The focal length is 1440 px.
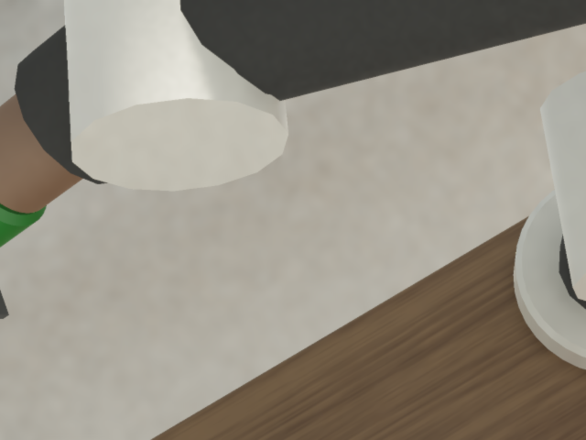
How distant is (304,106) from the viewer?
1.151m

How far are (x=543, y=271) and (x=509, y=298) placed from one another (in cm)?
4.1

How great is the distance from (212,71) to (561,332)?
15.11 inches

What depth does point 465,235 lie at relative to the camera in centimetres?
165.6

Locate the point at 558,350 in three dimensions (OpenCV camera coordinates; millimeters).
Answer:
(174, 86, 946)

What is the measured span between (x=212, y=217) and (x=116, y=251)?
93mm

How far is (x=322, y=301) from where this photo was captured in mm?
1582

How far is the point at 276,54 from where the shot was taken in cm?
63.2

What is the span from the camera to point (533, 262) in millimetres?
949

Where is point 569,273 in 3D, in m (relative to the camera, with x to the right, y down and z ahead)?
(0.176, 0.034, 0.915)

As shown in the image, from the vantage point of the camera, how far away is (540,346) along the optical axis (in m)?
0.964

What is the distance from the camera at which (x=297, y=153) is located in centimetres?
121.9

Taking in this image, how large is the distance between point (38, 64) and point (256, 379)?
34.6 cm

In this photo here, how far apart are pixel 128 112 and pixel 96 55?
0.112 ft

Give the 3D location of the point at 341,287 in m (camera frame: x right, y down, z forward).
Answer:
(0.053, 0.074, 1.576)

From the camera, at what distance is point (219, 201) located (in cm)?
121.6

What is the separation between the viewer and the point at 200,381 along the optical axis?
1.593 metres

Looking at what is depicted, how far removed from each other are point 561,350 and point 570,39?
0.470m
